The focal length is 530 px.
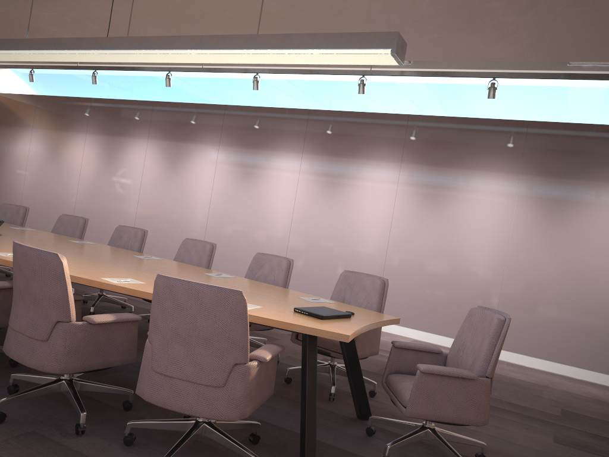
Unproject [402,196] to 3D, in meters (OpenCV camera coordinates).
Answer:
(1.36, -0.44, 7.33)

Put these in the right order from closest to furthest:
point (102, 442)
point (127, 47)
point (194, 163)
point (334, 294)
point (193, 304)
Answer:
point (193, 304)
point (102, 442)
point (127, 47)
point (334, 294)
point (194, 163)

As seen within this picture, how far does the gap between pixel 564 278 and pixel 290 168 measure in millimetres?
4082

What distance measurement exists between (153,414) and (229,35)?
8.48ft

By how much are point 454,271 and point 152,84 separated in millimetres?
6508

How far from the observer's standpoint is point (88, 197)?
996 centimetres

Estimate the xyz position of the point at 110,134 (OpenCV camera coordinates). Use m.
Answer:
(-3.61, -1.75, 9.81)

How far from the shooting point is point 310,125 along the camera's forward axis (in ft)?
26.3

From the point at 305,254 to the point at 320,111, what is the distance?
2.16 metres

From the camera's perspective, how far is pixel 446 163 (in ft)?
23.3

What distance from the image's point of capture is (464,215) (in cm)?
695

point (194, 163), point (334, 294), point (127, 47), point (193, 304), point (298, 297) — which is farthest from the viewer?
point (194, 163)

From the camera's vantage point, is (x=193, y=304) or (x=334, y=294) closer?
(x=193, y=304)

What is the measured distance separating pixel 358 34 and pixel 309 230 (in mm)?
4781

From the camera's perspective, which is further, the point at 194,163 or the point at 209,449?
the point at 194,163

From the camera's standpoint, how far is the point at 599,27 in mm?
3936

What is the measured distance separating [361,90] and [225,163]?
3.12 metres

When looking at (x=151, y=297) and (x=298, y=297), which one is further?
(x=298, y=297)

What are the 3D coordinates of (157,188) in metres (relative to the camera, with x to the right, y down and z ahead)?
(-2.58, -0.69, 9.24)

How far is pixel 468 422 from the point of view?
296 centimetres

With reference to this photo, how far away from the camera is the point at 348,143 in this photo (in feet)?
25.4

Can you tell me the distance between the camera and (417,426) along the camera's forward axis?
3.26m

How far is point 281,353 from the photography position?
17.1 ft
